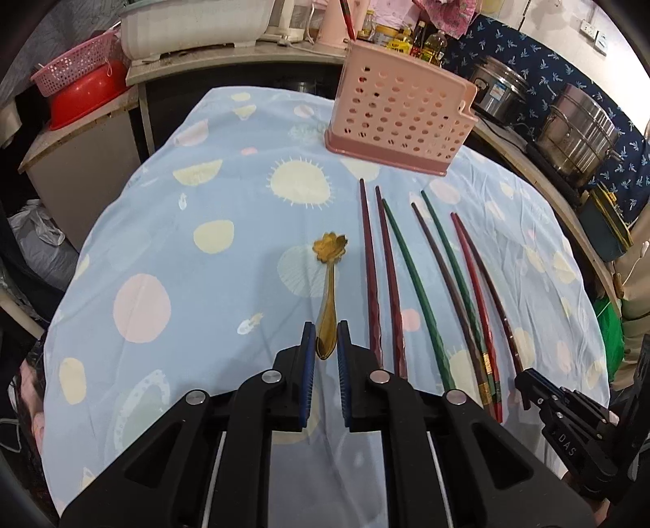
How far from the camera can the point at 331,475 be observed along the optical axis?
0.111 m

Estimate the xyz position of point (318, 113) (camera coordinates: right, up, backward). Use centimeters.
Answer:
(-1.1, 22.8, -33.0)

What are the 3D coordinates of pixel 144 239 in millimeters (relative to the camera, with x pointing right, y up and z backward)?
(-149, 21, -166)

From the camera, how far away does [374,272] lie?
0.202 meters

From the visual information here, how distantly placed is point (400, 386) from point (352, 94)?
0.282 m

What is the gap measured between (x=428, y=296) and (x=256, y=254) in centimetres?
14.7

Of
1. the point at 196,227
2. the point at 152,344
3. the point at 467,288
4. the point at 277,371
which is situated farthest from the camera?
the point at 467,288

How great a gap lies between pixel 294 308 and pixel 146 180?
201 mm

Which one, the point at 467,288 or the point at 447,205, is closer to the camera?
the point at 467,288

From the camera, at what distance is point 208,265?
171mm

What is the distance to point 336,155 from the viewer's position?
0.946 feet

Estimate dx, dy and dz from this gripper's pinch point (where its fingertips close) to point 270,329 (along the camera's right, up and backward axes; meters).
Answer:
(-0.036, -0.008, -0.029)

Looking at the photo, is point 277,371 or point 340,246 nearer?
point 277,371

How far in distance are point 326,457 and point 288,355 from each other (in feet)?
0.282

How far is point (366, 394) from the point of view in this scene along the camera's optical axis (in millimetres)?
73

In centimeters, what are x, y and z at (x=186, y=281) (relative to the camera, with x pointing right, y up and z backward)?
(-9.9, -1.2, -15.9)

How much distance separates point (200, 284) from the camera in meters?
0.161

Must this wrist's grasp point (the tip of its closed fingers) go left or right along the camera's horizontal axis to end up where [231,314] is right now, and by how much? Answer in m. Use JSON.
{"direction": "left", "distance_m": 0.063}

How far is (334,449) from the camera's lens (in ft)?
0.403

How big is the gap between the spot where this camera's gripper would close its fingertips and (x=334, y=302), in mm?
47

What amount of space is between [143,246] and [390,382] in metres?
0.198

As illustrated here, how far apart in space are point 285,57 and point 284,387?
2.120 ft

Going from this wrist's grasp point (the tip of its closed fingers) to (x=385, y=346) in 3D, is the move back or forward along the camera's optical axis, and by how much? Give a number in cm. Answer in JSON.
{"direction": "forward", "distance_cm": 4.0}

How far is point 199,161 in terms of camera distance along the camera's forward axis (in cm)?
22.8

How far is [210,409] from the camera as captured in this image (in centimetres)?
6.3

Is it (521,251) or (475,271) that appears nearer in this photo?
(475,271)

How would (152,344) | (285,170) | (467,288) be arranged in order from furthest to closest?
(285,170)
(467,288)
(152,344)
